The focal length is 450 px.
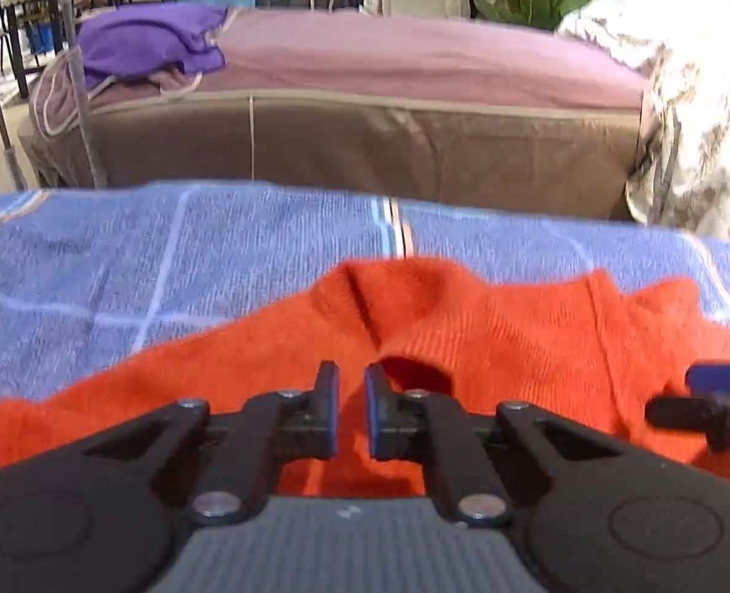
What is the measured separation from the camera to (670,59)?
0.765 m

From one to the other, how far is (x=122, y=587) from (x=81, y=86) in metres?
0.668

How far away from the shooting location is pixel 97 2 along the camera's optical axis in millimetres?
2242

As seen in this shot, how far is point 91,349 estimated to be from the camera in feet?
0.695

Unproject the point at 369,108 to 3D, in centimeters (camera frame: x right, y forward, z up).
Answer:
(0.8, 59.3, 25.9)

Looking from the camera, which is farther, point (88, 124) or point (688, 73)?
point (688, 73)

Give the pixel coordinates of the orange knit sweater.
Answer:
(497,334)

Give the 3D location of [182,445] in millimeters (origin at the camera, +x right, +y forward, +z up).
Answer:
(-33, 76, -28)

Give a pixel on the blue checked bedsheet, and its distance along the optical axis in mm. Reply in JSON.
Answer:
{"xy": [101, 261], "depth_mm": 249}

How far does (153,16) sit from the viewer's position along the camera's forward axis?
23.89 inches

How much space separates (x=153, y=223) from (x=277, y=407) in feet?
0.759

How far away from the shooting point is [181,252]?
26.7cm

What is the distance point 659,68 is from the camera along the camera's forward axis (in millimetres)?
798

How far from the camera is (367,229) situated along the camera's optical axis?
12.36 inches

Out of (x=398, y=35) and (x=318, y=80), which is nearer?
(x=318, y=80)

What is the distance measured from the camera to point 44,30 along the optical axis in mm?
2231

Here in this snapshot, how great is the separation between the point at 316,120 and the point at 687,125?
0.678 metres

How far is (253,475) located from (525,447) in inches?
1.94

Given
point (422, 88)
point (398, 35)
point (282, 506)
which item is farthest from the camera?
point (398, 35)
